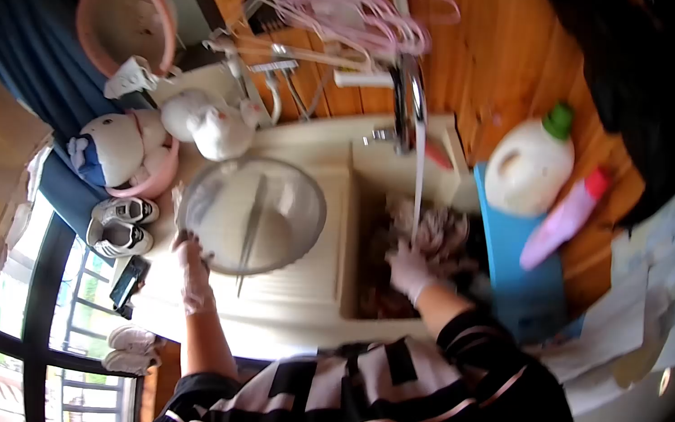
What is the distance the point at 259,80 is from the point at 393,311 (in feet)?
2.309

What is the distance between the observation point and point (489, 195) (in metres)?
0.529

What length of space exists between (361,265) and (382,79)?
1.579 ft

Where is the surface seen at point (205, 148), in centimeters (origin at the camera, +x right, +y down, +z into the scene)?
(-35.2, -16.5, 67.2)

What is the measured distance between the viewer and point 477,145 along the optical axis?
0.581 m

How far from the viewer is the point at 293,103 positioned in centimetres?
71.8

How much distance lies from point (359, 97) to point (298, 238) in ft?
1.343

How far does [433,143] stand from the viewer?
761 mm

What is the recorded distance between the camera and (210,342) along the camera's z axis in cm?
38.5

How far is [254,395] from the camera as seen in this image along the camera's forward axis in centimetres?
22.1

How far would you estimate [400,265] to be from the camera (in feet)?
1.960

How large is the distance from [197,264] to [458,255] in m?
0.615

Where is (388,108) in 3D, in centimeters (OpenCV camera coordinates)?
(14.7, -28.5, 73.3)

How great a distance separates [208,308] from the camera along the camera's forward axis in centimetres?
41.6

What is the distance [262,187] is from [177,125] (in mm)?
311

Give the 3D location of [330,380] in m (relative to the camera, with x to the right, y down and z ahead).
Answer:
(-0.003, 0.167, 0.236)

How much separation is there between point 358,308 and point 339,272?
0.193 metres

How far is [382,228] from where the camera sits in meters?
0.779
